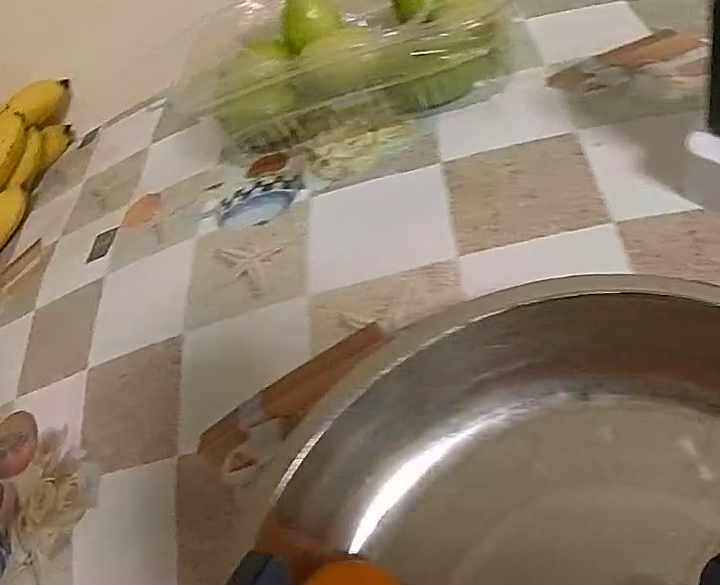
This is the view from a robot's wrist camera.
Say whether the surface at column 418, row 264 sits closer to the lens than the surface at column 23, row 104 does. Return JSON. -> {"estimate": true}
Report the depth value at the surface at column 587, row 423. (Unit: centimetres) Return JSON. -> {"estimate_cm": 18.9}
Compared with the surface at column 273, row 444, is the surface at column 201, row 244 farther from the camera? Return JSON. -> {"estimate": true}
please estimate depth for the surface at column 254, row 532
(Unit: centimetres) Return JSON. -> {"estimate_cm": 17.9}
Guess how far the surface at column 319, row 575 is from the lens. (Unit: centimetres) Return JSON. -> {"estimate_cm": 16.9}
Calculate the distance from the surface at column 418, row 264 to the surface at column 273, row 444. (Unit: centimetres) Return JSON. -> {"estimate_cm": 9.5}
Could you tell me how far apart the surface at column 23, row 104 and the surface at column 587, row 423 really are (centimetres)? Return JSON. -> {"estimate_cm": 47.2}
Between the surface at column 319, row 575 and the surface at column 201, row 244, how far is it (centimetres)? Return JSON. -> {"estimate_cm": 19.9}
